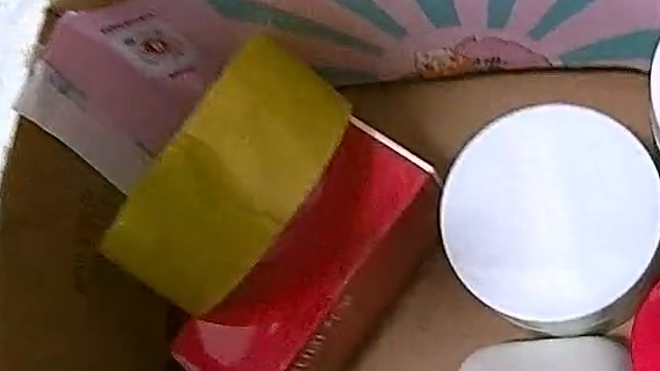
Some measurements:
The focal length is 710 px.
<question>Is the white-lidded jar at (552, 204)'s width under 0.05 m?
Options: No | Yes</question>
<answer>No</answer>
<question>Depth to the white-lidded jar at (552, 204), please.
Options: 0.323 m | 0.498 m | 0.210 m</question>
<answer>0.210 m</answer>
